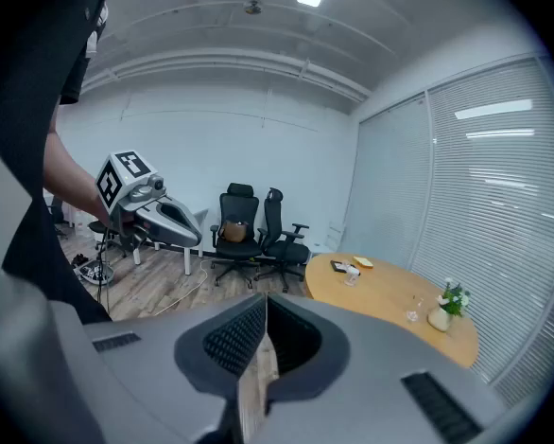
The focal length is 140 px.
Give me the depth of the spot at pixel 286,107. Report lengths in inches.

It's roughly 72.5 inches from the lens.

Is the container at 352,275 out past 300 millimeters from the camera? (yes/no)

yes

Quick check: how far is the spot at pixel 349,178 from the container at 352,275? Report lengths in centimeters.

About 178.0 centimeters apart.

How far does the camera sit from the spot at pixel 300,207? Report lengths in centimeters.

Estimated at 209.8 centimeters.

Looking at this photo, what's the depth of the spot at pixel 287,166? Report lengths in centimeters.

About 197.2 centimeters from the camera.

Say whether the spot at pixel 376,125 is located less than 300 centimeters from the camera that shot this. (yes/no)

yes

